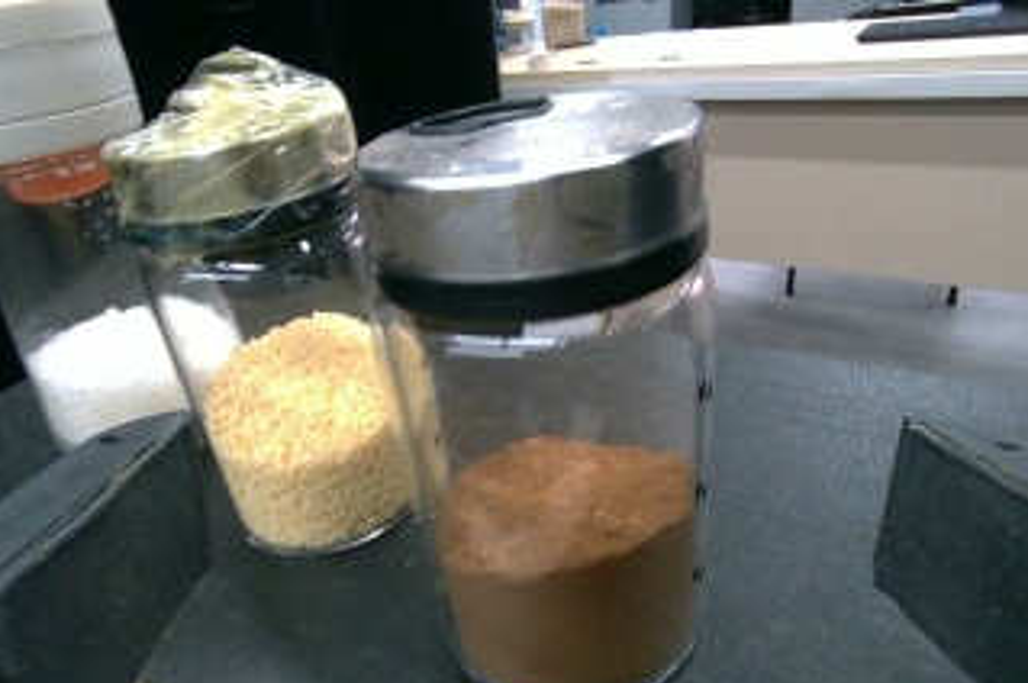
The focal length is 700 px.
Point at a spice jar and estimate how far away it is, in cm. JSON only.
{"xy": [533, 201], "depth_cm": 9.0}
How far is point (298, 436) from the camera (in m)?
0.17
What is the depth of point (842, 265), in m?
1.45
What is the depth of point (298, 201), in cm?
14.6
